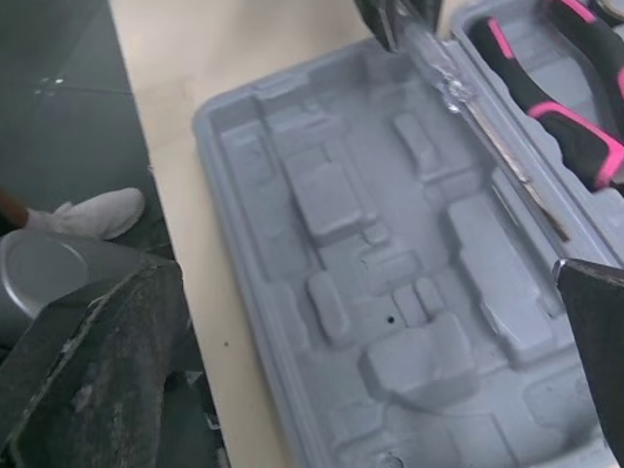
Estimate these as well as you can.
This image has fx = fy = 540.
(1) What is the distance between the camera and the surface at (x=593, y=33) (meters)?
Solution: Roughly 0.235 m.
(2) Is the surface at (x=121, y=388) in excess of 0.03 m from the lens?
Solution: yes
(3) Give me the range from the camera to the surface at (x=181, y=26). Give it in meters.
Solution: Around 0.315 m.
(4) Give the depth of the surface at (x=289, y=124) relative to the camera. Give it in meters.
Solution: Around 0.251 m.
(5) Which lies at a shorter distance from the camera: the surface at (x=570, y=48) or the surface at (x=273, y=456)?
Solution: The surface at (x=273, y=456) is in front.
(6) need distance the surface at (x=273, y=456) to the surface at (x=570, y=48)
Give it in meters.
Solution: About 0.220 m apart.
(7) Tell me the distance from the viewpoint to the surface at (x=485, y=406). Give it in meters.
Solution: Estimated at 0.178 m.
